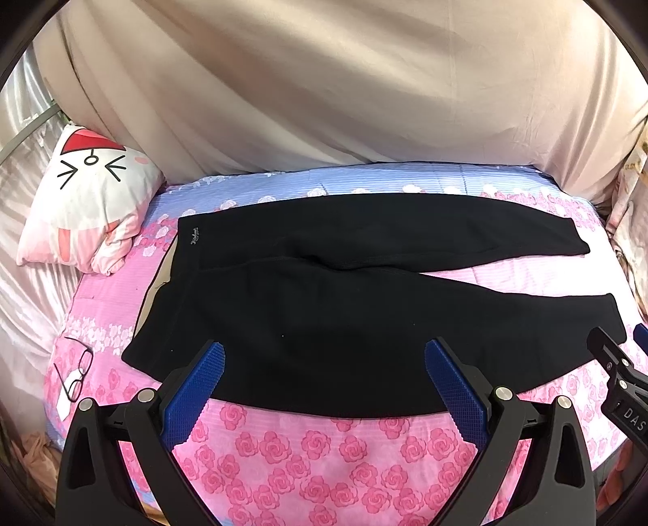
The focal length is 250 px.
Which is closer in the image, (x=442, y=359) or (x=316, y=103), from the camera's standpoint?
(x=442, y=359)

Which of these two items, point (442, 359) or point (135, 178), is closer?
point (442, 359)

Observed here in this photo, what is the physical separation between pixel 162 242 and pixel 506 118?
30.40 inches

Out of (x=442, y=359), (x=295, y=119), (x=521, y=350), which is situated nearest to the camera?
(x=442, y=359)

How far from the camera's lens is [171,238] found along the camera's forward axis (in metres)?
0.49

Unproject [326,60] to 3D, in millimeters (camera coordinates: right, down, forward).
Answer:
(4, -346, 303)

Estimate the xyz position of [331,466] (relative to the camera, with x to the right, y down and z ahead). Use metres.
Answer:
(0.009, 0.229, 0.228)

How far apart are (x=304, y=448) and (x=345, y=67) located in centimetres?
55.3

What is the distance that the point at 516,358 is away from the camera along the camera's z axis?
26.4 centimetres

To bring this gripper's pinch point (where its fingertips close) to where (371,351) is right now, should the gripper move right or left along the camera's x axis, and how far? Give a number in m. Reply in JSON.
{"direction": "right", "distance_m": 0.060}

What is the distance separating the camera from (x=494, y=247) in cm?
37.1

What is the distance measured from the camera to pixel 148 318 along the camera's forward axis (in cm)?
34.9

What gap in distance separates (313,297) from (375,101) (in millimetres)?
356

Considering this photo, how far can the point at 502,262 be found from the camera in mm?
365

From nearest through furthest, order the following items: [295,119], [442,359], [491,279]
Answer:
[442,359] → [491,279] → [295,119]

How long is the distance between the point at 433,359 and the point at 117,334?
0.52 m

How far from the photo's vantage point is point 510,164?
1.452ft

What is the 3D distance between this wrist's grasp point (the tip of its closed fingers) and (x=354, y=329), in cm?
19.7

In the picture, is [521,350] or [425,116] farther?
[425,116]

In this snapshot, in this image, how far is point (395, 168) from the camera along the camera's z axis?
0.53 m

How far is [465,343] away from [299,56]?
1.675 feet

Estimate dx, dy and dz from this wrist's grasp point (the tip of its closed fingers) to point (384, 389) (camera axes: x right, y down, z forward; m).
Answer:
(0.073, 0.108, 0.142)

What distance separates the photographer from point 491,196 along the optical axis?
1.498 feet

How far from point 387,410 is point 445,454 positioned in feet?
0.33

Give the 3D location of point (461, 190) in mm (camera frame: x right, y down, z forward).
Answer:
(302, -177, 472)

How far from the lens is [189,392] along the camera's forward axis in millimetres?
77

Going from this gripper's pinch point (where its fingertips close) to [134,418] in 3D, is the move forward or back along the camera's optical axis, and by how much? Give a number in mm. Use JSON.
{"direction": "back", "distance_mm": 78}
